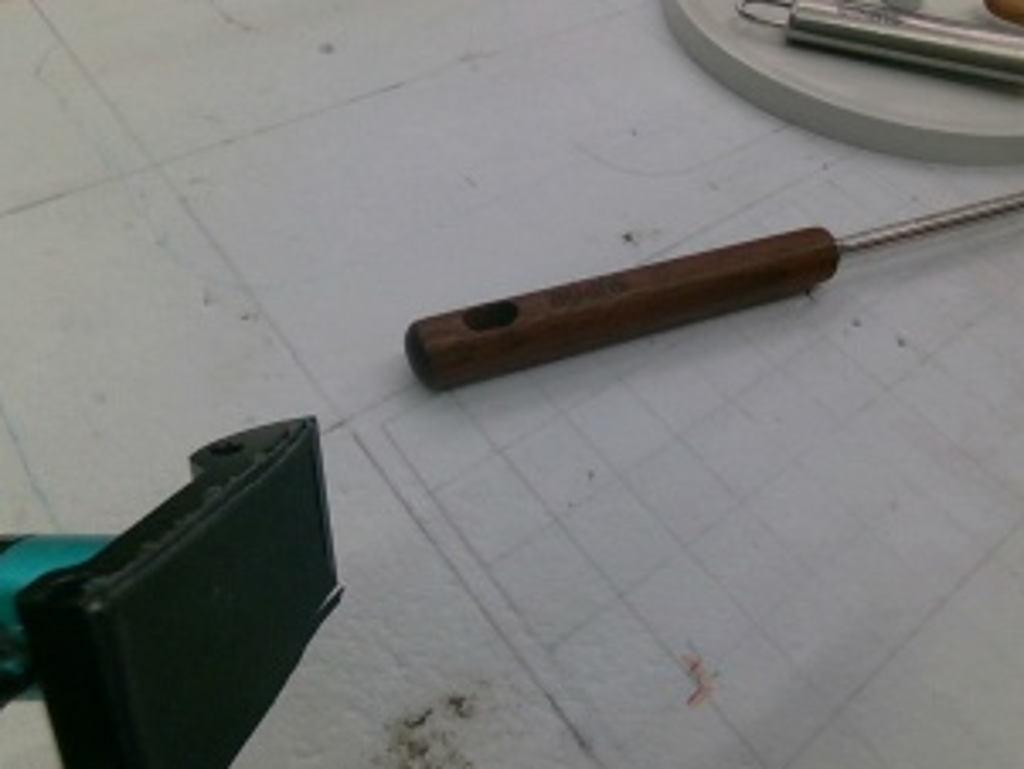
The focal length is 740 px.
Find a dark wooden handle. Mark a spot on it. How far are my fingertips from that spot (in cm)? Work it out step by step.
Where the fingertips would meet: pixel (672, 456), depth: about 11.4 cm
Dark wooden handle: pixel (620, 307), depth: about 20.0 cm
Forward = object depth - fingertip depth = 20.0 - 11.4 = 8.6 cm
Right of the fingertips: about -0.6 cm
Down from the fingertips: about -3.4 cm
Total distance = sqrt(forward^2 + right^2 + down^2) = sqrt(8.6^2 + (-0.6)^2 + (-3.4)^2) = 9.3 cm
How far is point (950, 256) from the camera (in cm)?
24.4
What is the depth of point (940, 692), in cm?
15.8
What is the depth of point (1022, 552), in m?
0.180
